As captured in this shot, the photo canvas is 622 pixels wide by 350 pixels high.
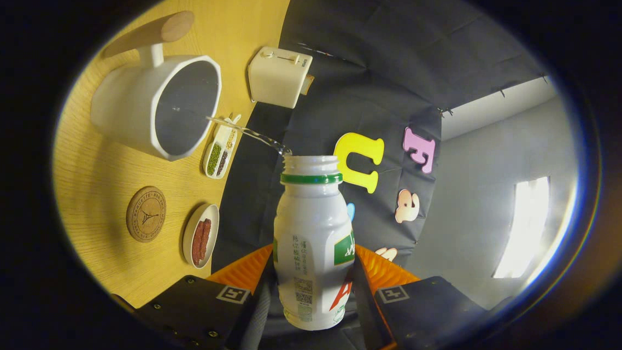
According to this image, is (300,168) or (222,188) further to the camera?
(222,188)

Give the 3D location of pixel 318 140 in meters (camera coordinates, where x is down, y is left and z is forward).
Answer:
(-0.208, -0.042, 0.937)

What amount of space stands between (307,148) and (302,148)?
0.095ft

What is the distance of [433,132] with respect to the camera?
1.251 m

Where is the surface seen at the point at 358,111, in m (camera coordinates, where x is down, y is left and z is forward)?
(-0.454, -0.293, 1.032)

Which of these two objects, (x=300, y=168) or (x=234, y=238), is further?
(x=234, y=238)

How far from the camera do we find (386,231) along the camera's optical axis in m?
1.007

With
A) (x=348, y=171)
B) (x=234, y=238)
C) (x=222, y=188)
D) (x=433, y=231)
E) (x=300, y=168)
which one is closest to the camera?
(x=300, y=168)

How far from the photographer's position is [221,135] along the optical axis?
1.478ft

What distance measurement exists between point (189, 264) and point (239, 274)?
0.450 m

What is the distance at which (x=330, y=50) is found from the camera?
89.5cm

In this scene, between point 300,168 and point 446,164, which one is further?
point 446,164

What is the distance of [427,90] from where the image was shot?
107.3 cm

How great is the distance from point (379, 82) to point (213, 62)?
1325mm

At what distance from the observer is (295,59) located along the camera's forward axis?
498 millimetres

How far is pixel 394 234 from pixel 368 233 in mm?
228

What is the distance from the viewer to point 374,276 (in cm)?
8.6

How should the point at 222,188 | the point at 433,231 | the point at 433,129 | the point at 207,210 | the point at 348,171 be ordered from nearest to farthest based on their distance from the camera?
the point at 207,210
the point at 222,188
the point at 348,171
the point at 433,129
the point at 433,231

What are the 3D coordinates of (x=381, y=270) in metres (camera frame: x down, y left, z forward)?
(0.069, -0.044, 0.092)

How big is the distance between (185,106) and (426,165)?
4.811ft

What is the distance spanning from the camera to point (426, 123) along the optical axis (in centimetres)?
122.8

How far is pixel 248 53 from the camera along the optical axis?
413mm

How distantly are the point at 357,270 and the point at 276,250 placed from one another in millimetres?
57
